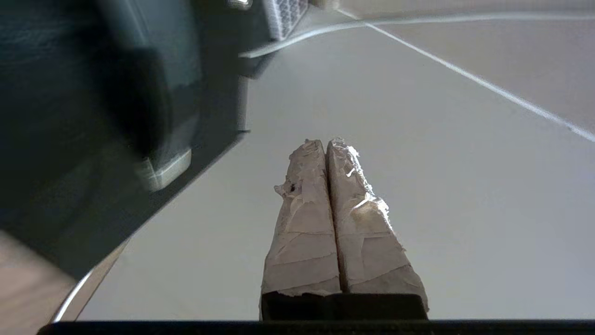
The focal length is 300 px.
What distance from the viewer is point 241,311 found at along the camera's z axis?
0.45m

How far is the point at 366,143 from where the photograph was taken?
1.510 ft

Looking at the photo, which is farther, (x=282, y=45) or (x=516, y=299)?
(x=282, y=45)

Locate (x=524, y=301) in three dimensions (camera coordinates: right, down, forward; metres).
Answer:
(0.306, 0.179, 0.398)

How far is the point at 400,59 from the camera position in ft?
1.54

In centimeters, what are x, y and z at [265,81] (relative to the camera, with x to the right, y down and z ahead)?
(-5.5, -14.6, 50.3)

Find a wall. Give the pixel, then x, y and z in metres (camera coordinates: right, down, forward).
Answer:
[419,140], at (0.182, -0.043, 0.448)

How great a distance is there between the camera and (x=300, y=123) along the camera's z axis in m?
0.48

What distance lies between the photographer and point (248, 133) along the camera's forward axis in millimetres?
494

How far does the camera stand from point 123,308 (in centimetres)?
48.5

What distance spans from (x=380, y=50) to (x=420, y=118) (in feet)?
0.42

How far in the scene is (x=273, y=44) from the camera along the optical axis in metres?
0.51

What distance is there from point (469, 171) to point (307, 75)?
289mm

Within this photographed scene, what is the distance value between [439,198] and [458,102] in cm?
14.9

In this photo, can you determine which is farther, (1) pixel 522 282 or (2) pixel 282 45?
(2) pixel 282 45

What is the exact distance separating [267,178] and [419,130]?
0.24 meters

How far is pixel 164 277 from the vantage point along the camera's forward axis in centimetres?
48.1
